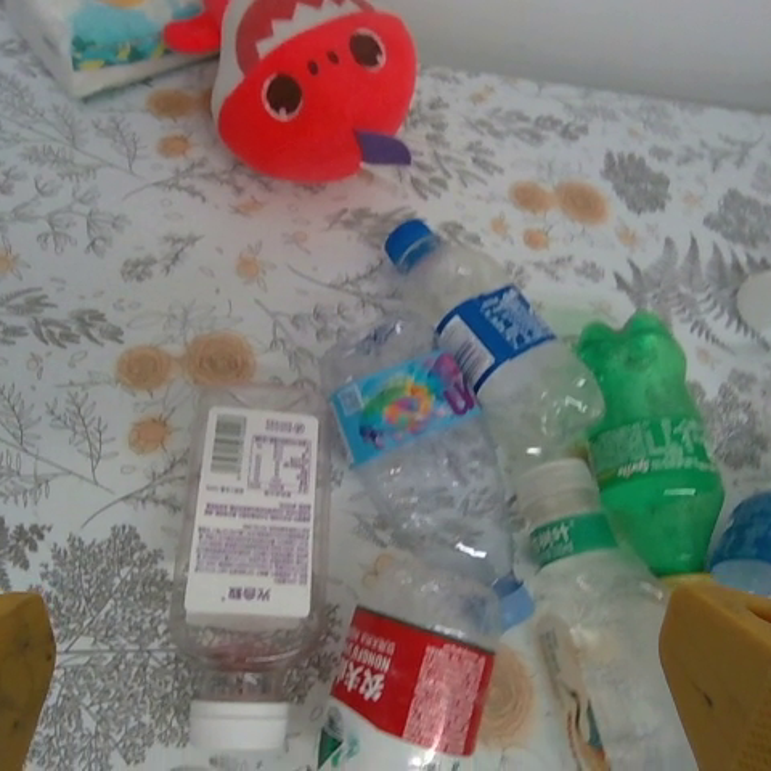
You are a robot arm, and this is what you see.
Operator: Turning the picture a quarter turn clockwise, is the red-labelled bottle at <407, 693> then below or above the white-labelled bottle at <252, 537>?
Robot: Below.
Operator: If you rotated this photo by 180 degrees, would the red-labelled bottle at <407, 693> be the higher of the two, compared with the white-labelled bottle at <252, 537>?
Robot: Yes.
Operator: If I exchange the positions of the red-labelled bottle at <407, 693> and the white-labelled bottle at <252, 537>, which way does the white-labelled bottle at <252, 537> travel in this photo, right or left?
Robot: Right.
